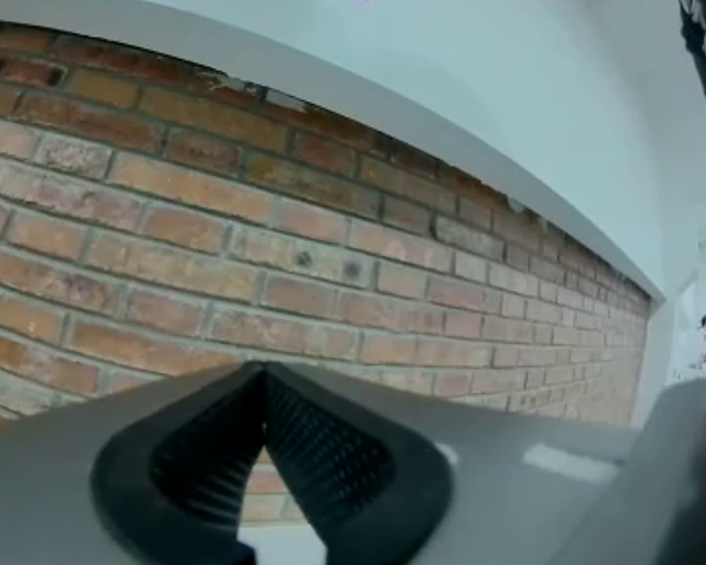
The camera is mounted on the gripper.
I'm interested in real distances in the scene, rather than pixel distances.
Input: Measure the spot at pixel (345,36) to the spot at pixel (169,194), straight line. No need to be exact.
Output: about 31 centimeters
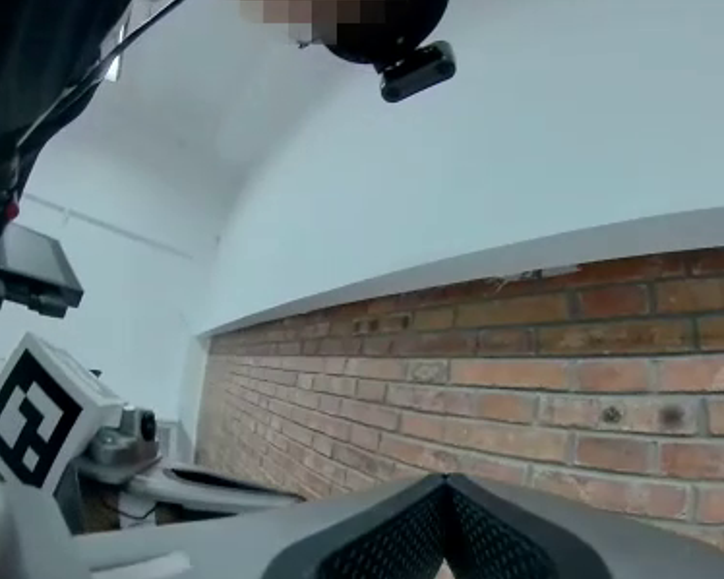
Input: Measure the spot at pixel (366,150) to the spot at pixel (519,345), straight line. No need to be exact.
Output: about 69 centimeters
